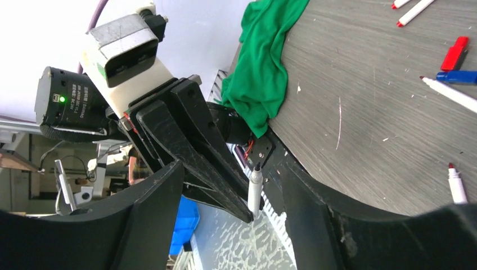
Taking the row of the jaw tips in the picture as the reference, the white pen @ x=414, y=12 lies above it.
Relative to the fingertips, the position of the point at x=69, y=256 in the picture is lower.
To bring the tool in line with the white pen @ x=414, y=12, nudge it right.
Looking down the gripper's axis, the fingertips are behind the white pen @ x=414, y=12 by 21.3 cm.
